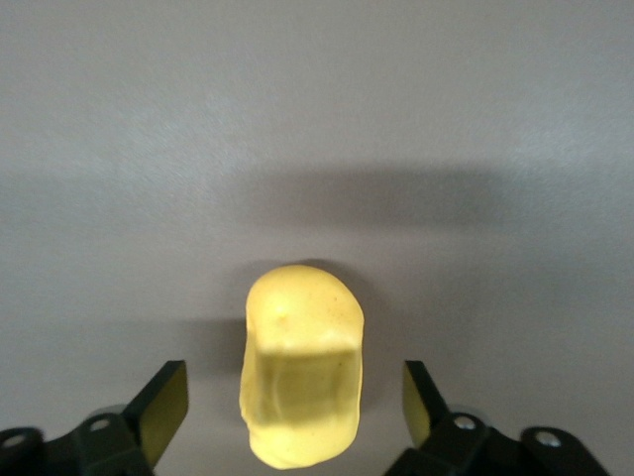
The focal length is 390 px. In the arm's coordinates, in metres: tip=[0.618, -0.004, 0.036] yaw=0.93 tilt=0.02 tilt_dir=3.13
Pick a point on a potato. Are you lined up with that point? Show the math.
Potato: pixel (301, 376)
Going straight down, the gripper lands at: (295, 387)
Offset right in the image: about 0.002 m
Offset up in the image: about 0.007 m
Image right, in the arm's axes = (cos(yaw), sin(yaw)) = (cos(0.93), sin(0.93)) = (0.598, 0.802)
Image up, in the arm's axes = (-sin(yaw), cos(yaw)) = (-0.802, 0.598)
Move = offset right * image right + offset up * image up = 0.002 * (0.598, 0.802) + 0.007 * (-0.802, 0.598) = (-0.004, 0.006) m
Goal = tip + move = (0.618, -0.004) + (-0.004, 0.006) = (0.614, 0.002) m
Length of the move = sqrt((-0.004)^2 + 0.006^2) = 0.007 m
Lined up (within 0.02 m)? 0.007 < 0.02, so yes
